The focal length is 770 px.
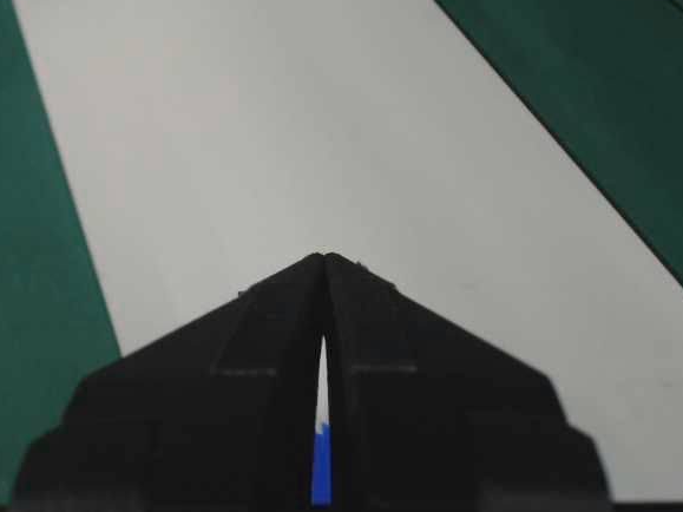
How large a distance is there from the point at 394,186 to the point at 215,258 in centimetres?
8.8

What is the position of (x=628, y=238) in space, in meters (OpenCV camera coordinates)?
(0.120, -0.007, 0.324)

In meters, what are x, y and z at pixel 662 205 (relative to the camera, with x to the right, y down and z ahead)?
(0.140, -0.022, 0.339)

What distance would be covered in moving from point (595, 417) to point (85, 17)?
36.6 cm

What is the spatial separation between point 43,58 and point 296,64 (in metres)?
0.16

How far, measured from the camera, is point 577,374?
0.975 ft

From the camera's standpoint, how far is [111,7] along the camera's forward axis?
0.46m

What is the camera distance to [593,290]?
12.36 inches

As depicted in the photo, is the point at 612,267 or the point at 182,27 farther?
the point at 182,27

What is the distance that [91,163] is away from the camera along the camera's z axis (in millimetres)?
393

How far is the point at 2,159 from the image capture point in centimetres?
40.1

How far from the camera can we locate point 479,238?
0.33m

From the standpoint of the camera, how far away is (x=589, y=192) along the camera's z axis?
339 millimetres

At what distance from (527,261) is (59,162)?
24.4 cm

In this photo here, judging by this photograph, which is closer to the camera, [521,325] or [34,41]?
[521,325]

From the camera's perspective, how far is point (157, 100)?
0.41m

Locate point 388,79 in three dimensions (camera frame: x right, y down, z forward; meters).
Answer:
(0.024, -0.089, 0.391)

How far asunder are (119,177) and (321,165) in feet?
0.34

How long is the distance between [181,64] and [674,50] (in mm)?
257

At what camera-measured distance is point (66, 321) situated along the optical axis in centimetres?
34.5

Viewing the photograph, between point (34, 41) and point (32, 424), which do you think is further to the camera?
point (34, 41)
